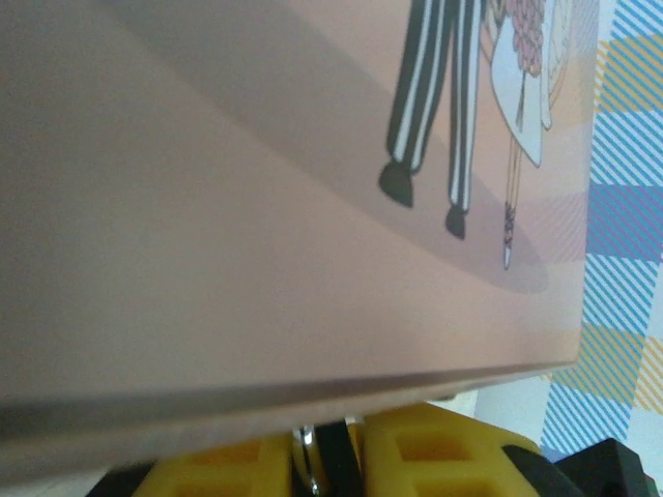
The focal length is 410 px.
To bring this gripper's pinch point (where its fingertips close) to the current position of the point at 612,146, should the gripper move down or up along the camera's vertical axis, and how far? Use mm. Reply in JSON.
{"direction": "up", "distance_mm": 164}

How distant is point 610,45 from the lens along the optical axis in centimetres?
50.0

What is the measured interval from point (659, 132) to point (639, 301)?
0.664 ft

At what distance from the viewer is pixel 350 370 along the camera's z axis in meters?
0.064

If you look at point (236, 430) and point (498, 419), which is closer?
point (236, 430)

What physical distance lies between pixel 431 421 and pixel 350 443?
1.5 cm

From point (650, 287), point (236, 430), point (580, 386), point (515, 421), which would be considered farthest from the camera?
point (515, 421)

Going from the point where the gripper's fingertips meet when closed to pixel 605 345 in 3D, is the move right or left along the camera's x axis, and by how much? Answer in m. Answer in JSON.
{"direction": "right", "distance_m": 0.350}

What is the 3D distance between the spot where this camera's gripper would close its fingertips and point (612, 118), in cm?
57.6

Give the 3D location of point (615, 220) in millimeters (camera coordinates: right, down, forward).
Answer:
(359, -37, 498)

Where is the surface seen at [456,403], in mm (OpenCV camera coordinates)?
(148, 174, 459)

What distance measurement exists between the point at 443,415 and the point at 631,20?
0.624m

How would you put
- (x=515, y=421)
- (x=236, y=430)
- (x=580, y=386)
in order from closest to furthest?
(x=236, y=430) → (x=580, y=386) → (x=515, y=421)

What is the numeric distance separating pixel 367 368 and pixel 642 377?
0.575m

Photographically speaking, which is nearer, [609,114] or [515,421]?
[609,114]

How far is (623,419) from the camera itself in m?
0.494

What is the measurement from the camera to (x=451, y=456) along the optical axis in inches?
2.53

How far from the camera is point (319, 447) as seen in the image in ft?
0.208

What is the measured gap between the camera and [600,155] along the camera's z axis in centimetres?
50.7

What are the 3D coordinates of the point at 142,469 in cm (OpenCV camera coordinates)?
(-2.6, 3.1, 5.7)

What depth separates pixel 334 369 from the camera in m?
0.061

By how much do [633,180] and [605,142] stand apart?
0.058 meters

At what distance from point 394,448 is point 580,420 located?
0.589 metres

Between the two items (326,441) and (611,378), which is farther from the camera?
(611,378)

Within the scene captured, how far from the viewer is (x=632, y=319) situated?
1.605ft

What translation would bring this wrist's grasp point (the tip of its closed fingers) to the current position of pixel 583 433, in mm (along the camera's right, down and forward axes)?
(331, 201, 425)

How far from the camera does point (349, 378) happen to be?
63mm
